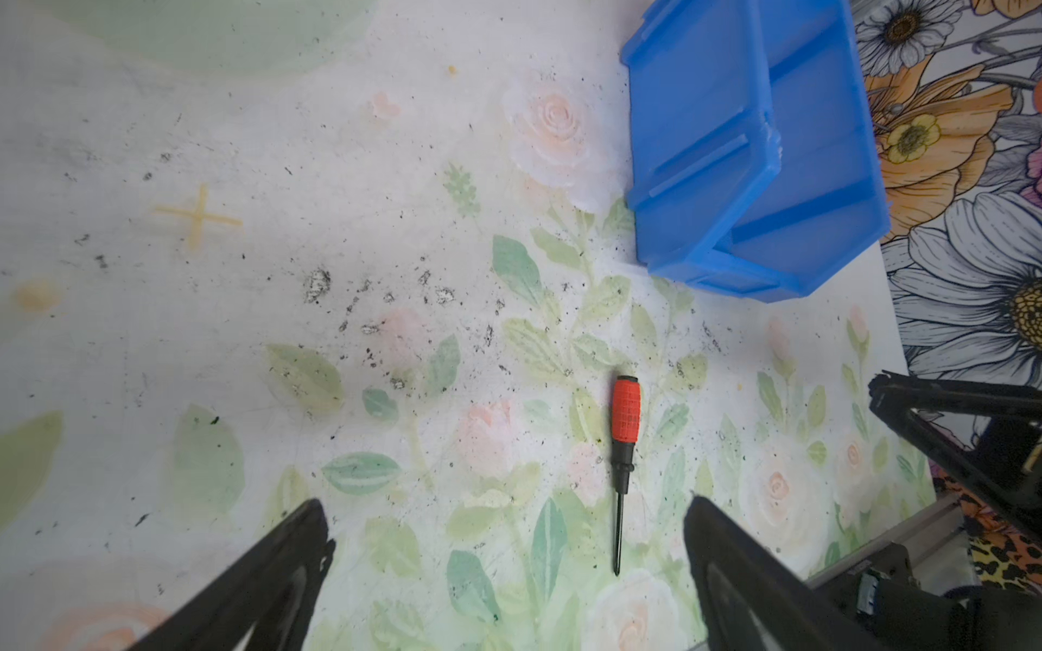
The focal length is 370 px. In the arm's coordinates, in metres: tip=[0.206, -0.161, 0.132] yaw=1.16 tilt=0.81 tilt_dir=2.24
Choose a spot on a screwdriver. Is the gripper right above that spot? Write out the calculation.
Screwdriver: pixel (627, 387)
Where the gripper would land: (408, 462)
Gap right in the image: about 0.145 m
Gap up in the image: about 0.039 m
Image right, in the arm's axes = (cos(yaw), sin(yaw)) = (cos(1.16), sin(1.16)) = (0.399, 0.917)
Image up, in the arm's axes = (-sin(yaw), cos(yaw)) = (-0.917, 0.399)
Move = gap right * image right + gap up * image up = 0.145 * (0.399, 0.917) + 0.039 * (-0.917, 0.399) = (0.022, 0.149) m
Target = tip + move = (0.206, -0.161) + (0.022, 0.149) = (0.228, -0.012) m
Length of the move = sqrt(0.022^2 + 0.149^2) = 0.151 m
Lined up (within 0.02 m)? 0.151 >= 0.02, so no
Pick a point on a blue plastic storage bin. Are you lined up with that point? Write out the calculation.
Blue plastic storage bin: pixel (790, 206)
Where the gripper would land: (408, 462)
Gap right in the image: about 0.306 m
Gap up in the image: about 0.184 m
Image right, in the arm's axes = (cos(yaw), sin(yaw)) = (cos(1.16), sin(1.16)) = (0.399, 0.917)
Image up, in the arm's axes = (-sin(yaw), cos(yaw)) = (-0.917, 0.399)
Move = gap right * image right + gap up * image up = 0.306 * (0.399, 0.917) + 0.184 * (-0.917, 0.399) = (-0.047, 0.354) m
Target = tip + move = (0.206, -0.161) + (-0.047, 0.354) = (0.159, 0.193) m
Length of the move = sqrt((-0.047)^2 + 0.354^2) = 0.357 m
Lined up (within 0.02 m)? 0.357 >= 0.02, so no
